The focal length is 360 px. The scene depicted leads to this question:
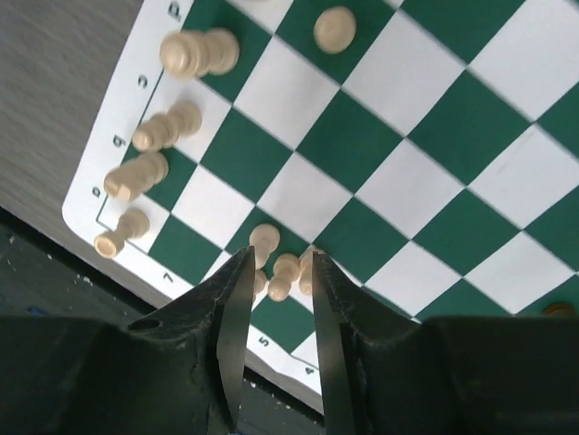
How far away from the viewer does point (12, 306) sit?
0.271 metres

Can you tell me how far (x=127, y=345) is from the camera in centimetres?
4.0

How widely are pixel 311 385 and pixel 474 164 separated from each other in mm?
177

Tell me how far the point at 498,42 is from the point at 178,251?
0.191 m

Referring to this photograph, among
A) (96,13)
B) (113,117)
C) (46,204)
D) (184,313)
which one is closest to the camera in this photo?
(184,313)

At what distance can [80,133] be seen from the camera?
7.80 inches

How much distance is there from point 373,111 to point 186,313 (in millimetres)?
123

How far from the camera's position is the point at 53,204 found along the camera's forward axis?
224mm

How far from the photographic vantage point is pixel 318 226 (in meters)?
0.194

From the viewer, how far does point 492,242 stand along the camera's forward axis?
17.9 cm

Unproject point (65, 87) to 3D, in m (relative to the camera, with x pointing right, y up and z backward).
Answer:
(-0.117, 0.068, -0.188)

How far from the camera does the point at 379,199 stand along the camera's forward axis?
7.11 inches

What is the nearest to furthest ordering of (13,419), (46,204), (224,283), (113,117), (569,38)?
(13,419)
(224,283)
(569,38)
(113,117)
(46,204)

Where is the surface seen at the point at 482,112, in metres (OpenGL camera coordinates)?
(0.083, 0.045, -0.154)

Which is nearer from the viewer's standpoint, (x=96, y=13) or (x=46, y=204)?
(x=96, y=13)

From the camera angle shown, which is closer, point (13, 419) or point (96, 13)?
point (13, 419)

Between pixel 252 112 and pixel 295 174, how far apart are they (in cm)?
3.6

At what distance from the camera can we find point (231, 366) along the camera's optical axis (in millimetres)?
93

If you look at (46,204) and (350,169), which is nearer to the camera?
(350,169)

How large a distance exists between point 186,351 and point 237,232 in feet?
0.506

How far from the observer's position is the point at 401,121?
0.162 m

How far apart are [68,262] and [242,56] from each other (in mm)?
184

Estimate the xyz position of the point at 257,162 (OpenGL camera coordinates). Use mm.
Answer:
(-16, 28, -185)
